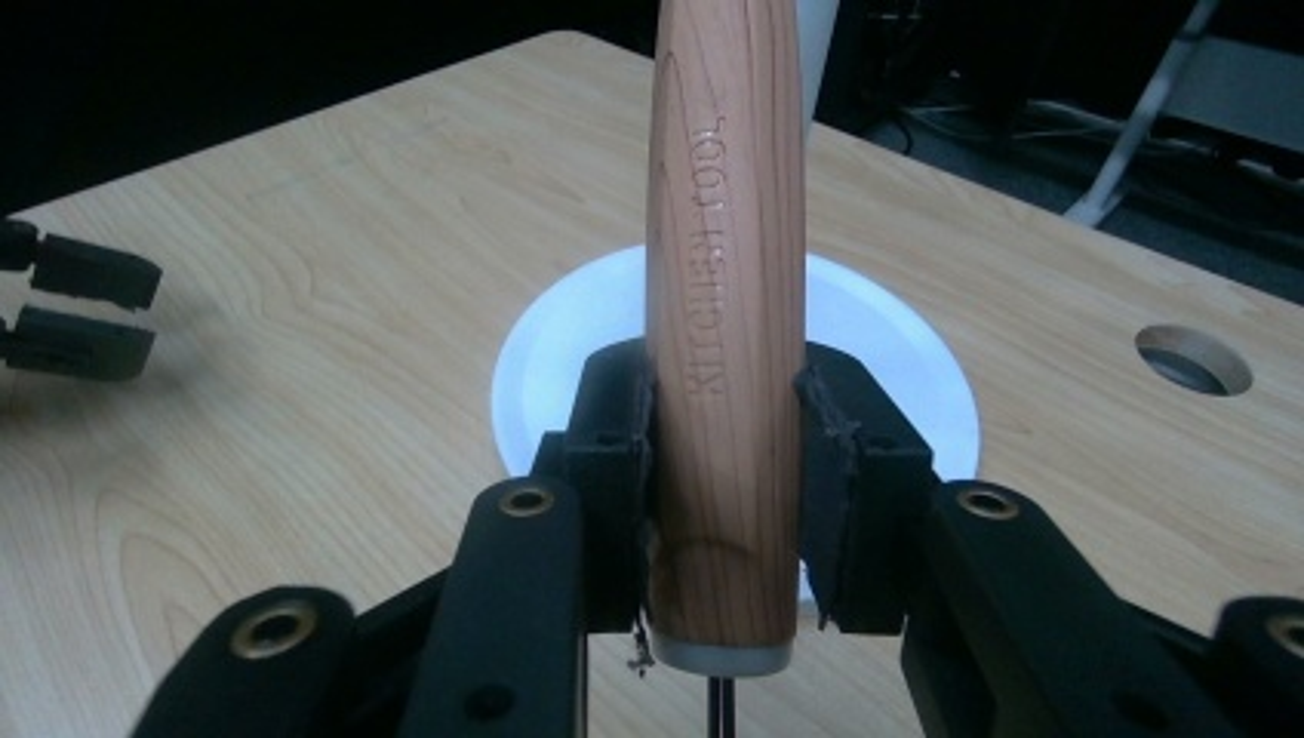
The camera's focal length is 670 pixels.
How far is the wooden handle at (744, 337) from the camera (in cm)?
9.4
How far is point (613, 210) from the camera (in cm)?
41.0
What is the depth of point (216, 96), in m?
1.012
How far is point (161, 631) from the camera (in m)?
0.224
